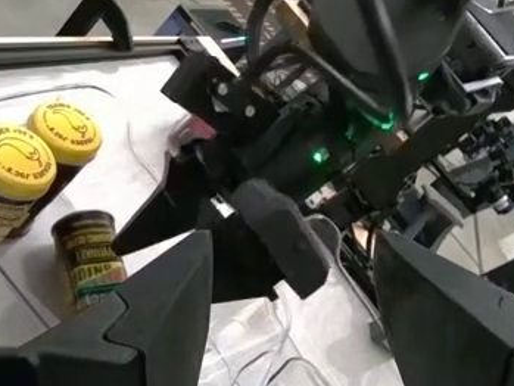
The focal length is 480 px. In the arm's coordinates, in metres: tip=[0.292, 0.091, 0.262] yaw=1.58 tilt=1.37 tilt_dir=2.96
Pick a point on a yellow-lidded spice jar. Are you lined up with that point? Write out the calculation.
Yellow-lidded spice jar: pixel (5, 170)
Going straight down, the gripper lands: below the image
Offset right in the image ~ -0.062 m
Offset up in the image ~ 0.143 m
Image right, in the arm's axes = (cos(yaw), sin(yaw)) = (cos(1.58), sin(1.58)) = (-0.009, 1.000)
Image up, in the arm's axes = (-sin(yaw), cos(yaw)) = (-1.000, -0.009)
Move = offset right * image right + offset up * image up = -0.062 * (-0.009, 1.000) + 0.143 * (-1.000, -0.009) = (-0.142, -0.063) m
New position = tip + move = (0.292, 0.091) + (-0.142, -0.063) = (0.150, 0.028) m
Length of the move = sqrt((-0.142)**2 + (-0.063)**2) = 0.155 m
Lined up (within 0.02 m)? 0.155 >= 0.02, so no
